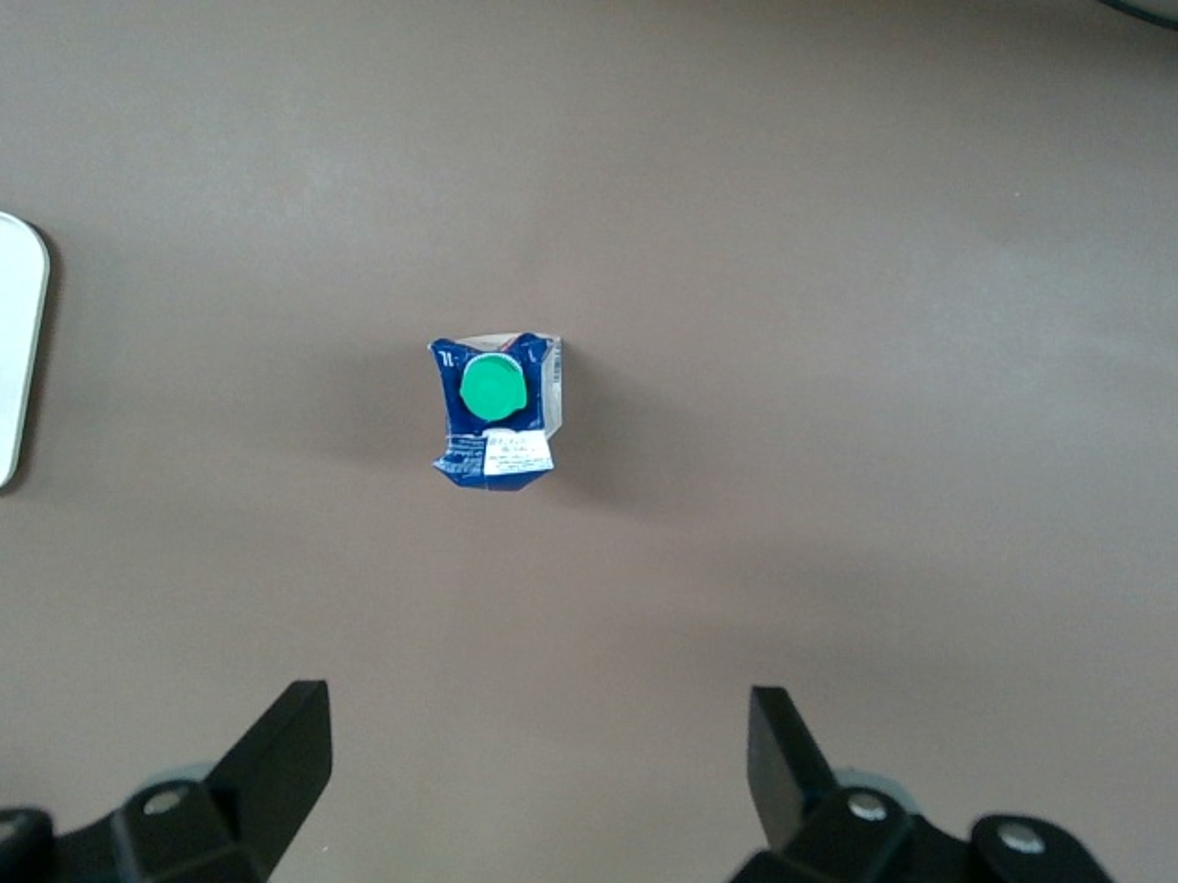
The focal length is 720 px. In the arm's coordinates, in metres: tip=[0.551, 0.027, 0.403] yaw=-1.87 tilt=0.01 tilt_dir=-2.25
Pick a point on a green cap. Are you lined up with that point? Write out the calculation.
Green cap: at (492, 390)
Where the gripper would land: (570, 458)
Offset right in the image ≈ -0.036 m
Offset up in the image ≈ 0.062 m
Image right, in the arm's axes = (cos(yaw), sin(yaw)) = (cos(-1.87), sin(-1.87)) = (-0.295, -0.956)
Image up, in the arm's axes = (-sin(yaw), cos(yaw)) = (0.956, -0.295)
Move = offset right · image right + offset up · image up = -0.036 · (-0.295, -0.956) + 0.062 · (0.956, -0.295) = (0.070, 0.016) m
Goal = tip + move = (0.551, 0.027) + (0.070, 0.016) = (0.621, 0.043) m
Distance to move = √(0.070² + 0.016²) = 0.072 m
Lined up (within 0.02 m)? 0.072 ≥ 0.02, so no
